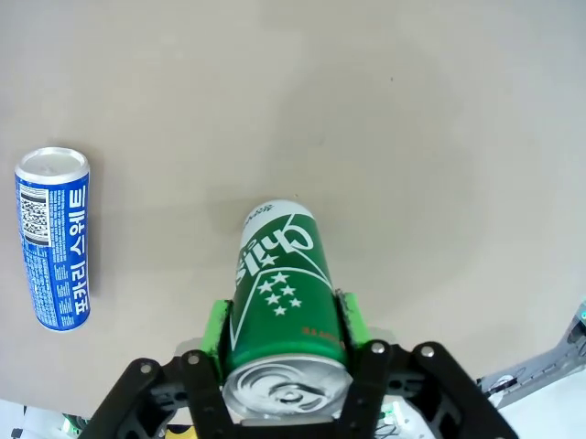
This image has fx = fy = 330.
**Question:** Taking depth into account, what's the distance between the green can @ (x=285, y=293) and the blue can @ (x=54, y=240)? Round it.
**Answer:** 15 cm

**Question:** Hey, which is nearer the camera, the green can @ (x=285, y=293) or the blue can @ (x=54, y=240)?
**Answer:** the green can

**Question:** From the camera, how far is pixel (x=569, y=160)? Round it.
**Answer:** 22 cm

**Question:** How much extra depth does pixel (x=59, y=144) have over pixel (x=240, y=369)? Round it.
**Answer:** 8 cm

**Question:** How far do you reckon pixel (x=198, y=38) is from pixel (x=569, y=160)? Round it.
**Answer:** 31 cm

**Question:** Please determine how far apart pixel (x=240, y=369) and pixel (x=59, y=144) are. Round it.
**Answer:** 20 cm

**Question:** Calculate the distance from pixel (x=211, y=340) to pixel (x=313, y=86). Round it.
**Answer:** 15 cm

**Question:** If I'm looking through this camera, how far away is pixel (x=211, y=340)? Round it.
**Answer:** 12 cm

